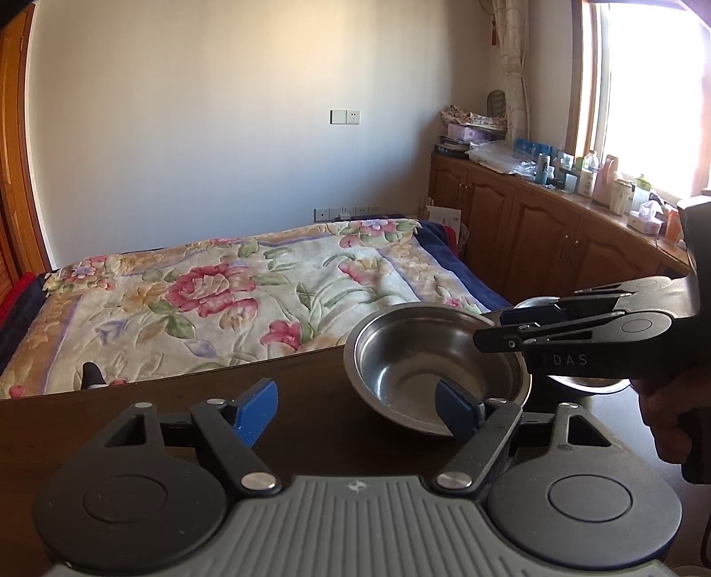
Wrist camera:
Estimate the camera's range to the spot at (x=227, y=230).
It's roughly 5.9 feet from the lens.
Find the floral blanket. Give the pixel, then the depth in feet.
(x=249, y=292), 2.8 feet
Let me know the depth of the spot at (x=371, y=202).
Its depth is about 6.7 feet.
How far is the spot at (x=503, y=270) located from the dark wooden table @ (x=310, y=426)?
It's about 5.2 feet.
